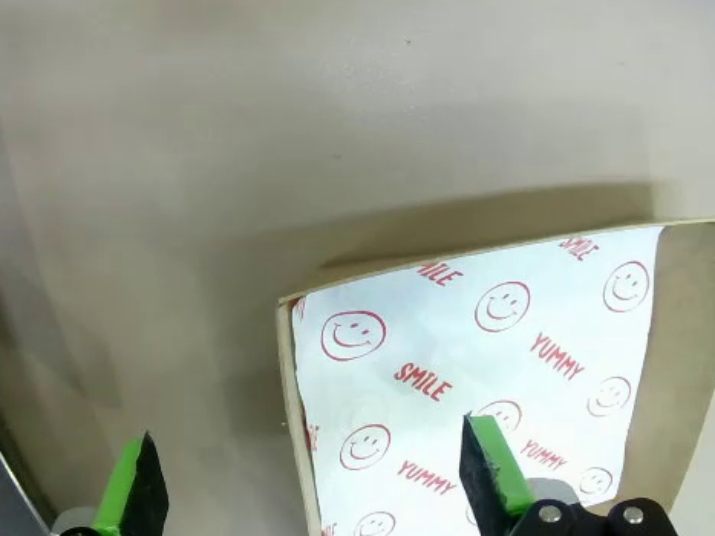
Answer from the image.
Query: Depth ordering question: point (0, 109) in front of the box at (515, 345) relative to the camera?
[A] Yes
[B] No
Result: [A]
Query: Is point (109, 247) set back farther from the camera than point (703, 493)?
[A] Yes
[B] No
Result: [B]
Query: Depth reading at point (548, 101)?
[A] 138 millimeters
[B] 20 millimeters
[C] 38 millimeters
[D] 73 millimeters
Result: [A]
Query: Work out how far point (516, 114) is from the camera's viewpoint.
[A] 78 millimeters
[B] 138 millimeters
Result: [B]
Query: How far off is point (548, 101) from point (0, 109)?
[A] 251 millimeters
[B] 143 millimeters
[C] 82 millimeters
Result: [B]
